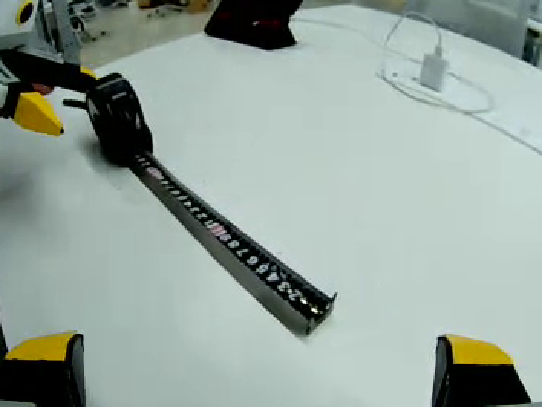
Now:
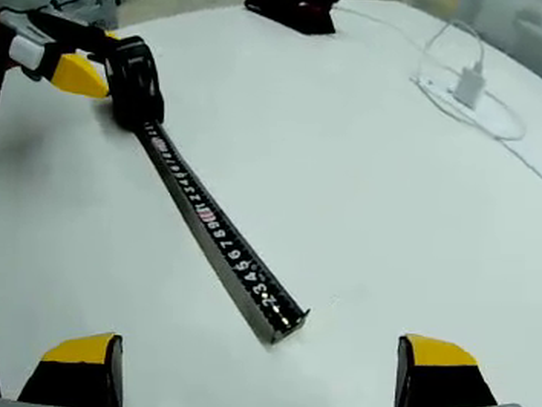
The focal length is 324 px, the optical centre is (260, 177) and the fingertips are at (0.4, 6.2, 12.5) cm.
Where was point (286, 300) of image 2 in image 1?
[311, 291]
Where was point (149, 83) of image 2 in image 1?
[134, 116]
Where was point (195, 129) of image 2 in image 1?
[186, 155]
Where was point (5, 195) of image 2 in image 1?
[6, 241]
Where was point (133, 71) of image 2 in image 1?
[118, 106]
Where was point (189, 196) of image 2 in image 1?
[195, 215]
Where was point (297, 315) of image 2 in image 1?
[325, 302]
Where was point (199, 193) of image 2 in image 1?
[205, 211]
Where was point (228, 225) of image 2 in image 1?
[240, 235]
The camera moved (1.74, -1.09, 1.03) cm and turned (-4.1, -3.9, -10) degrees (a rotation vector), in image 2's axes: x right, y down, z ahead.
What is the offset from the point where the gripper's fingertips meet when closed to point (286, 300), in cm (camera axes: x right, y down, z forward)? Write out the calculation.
Match in image 1: (311, 291)
Lens distortion: small
With the camera's turn undone = (311, 291) rotated by (4.1, 3.9, 10) degrees = (314, 276)
Disparity in x = 314 − 286 = 28 px
Pixels from centre = 314 − 260 = 54 px
Depth = (focal length × move right − pixels from centre × move ahead) ÷ disparity = (324 × 1.74 − 54 × 1.03) ÷ 28 = (563.76 − 55.62) ÷ 28 = 508.14 ÷ 28 = 18.1 cm
Right of the camera ≈ 1.5 cm
Down from the camera ≈ 7.2 cm
Offset = (right, down, depth) − fingertips = (1.5, 7.2, 18.1) − (0.4, 6.2, 12.5) = (1.1, 1.0, 5.6) cm
Between the fingers? no
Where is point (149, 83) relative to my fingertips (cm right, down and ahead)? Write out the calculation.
Match in image 1: (134, 116)
Lens distortion: small
With the camera's turn undone = (134, 116) rotated by (4.1, 3.9, 10) degrees = (171, 74)
Disparity in x = 171 − 149 = 22 px
Pixels from centre = 171 − 260 = -89 px
Depth = (focal length × move right − pixels from centre × move ahead) ÷ disparity = (324 × 1.74 − (-89) × 1.03) ÷ 22 = (563.76 − (-91.67)) ÷ 22 = 655.43 ÷ 22 = 29.8 cm
Right of the camera ≈ -11.0 cm
Down from the camera ≈ -9.4 cm
Offset = (right, down, depth) − fingertips = (-11.0, -9.4, 29.8) − (0.4, 6.2, 12.5) = (-11.4, -15.6, 17.3) cm
Between the fingers? no
